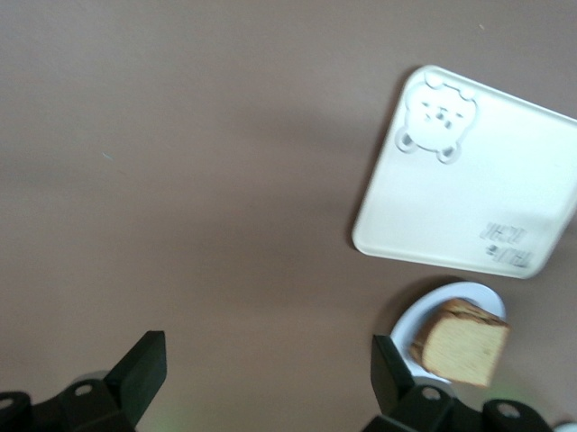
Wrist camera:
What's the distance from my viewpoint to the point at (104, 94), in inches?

Depth: 14.7 in.

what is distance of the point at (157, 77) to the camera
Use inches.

Estimated at 14.9 in.

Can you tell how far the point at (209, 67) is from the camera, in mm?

Close to 386 mm.

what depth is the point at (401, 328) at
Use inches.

Around 22.1 in.

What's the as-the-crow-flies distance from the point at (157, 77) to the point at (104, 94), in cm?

That's roughly 5.9 cm.

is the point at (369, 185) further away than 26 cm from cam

Yes.

